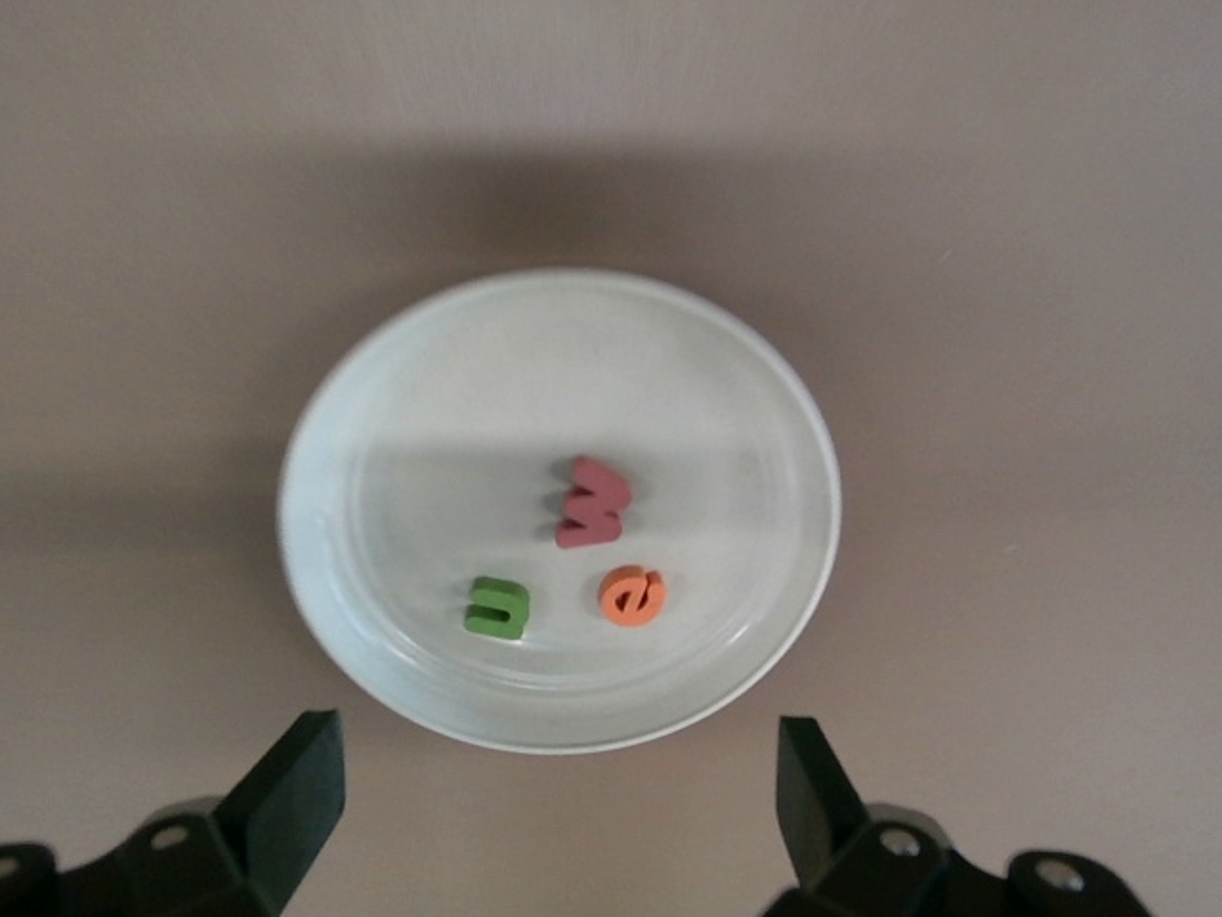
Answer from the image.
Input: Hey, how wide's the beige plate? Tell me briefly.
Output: About 19.6 cm, judging by the image.
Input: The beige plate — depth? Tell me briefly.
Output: Roughly 25.6 cm.
